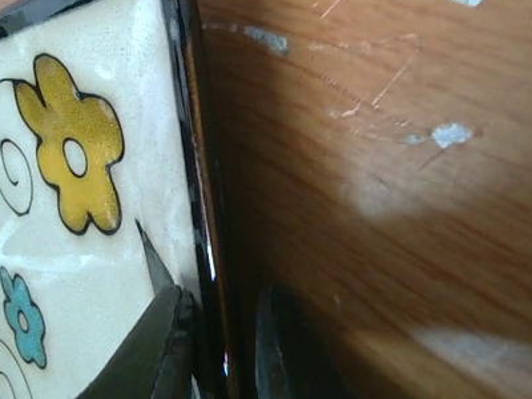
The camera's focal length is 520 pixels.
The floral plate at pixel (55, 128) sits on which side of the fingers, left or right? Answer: The floral plate at pixel (55, 128)? left.
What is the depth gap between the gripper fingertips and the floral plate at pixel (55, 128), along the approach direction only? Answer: Estimated 0.052 metres.
